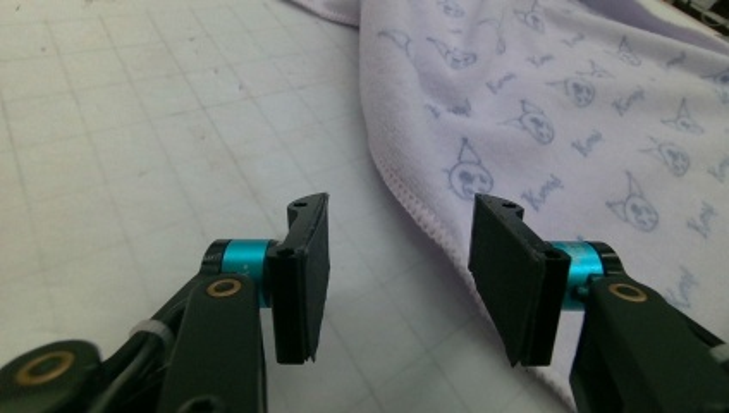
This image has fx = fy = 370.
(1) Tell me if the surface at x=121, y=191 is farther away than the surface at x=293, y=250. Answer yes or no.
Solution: Yes
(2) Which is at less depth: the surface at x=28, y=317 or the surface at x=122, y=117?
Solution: The surface at x=28, y=317
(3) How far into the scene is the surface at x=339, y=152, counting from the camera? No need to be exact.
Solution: 6 in
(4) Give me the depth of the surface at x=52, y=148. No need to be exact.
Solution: 5 in
